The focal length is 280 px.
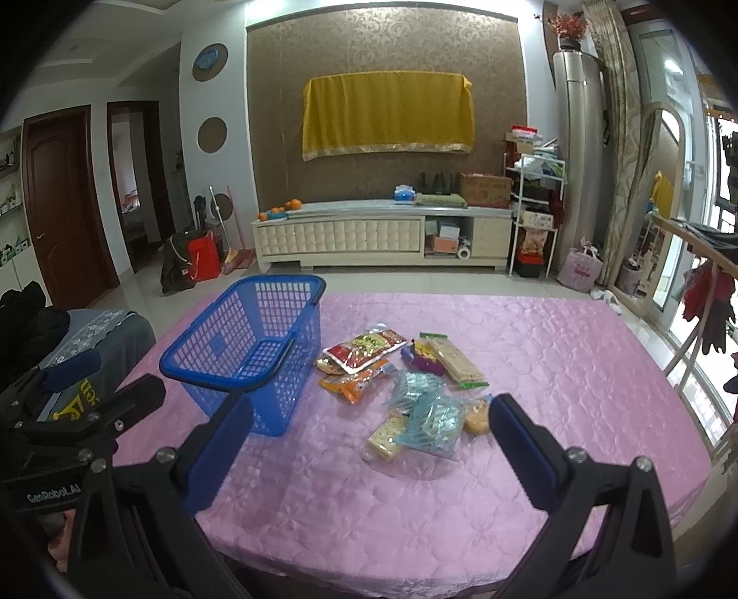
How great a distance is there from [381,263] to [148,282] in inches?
81.55

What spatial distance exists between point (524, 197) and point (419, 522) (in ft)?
5.687

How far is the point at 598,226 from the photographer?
4.630ft

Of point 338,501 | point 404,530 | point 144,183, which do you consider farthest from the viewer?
point 144,183

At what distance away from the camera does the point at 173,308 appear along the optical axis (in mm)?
1532

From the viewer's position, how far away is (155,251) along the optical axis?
271.1cm

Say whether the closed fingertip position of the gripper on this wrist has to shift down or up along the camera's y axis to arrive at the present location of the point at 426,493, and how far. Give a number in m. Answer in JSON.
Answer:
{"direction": "down", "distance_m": 0.165}

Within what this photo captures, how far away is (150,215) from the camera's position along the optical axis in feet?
8.674

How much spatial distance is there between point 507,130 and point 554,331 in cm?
173.1

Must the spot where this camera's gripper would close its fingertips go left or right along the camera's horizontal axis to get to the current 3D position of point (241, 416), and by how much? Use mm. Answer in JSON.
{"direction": "left", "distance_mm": 51}

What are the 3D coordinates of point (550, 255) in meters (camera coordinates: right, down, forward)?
(1.188, -0.382, 1.566)

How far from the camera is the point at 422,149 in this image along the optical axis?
5.255 ft

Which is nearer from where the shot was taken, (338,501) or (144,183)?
(338,501)

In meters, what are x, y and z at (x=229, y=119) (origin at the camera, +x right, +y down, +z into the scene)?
(-1.054, -1.439, 1.537)

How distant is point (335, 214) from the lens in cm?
163.0

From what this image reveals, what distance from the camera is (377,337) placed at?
1.639 ft

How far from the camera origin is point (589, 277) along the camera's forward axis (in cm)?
142.3

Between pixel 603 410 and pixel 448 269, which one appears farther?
pixel 448 269

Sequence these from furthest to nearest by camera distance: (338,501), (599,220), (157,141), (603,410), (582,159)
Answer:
(157,141), (599,220), (582,159), (603,410), (338,501)

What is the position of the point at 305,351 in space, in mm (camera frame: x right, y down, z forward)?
(-94, 55, 394)

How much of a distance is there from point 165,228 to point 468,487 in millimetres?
3880

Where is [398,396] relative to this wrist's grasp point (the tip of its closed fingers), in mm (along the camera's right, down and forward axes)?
(35, 71, 221)

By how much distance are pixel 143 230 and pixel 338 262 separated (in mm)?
3294

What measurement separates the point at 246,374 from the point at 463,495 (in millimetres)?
377

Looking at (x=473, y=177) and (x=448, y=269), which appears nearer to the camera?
(x=473, y=177)

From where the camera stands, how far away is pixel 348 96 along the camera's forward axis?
1428 millimetres

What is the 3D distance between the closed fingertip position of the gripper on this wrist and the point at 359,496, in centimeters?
21.8
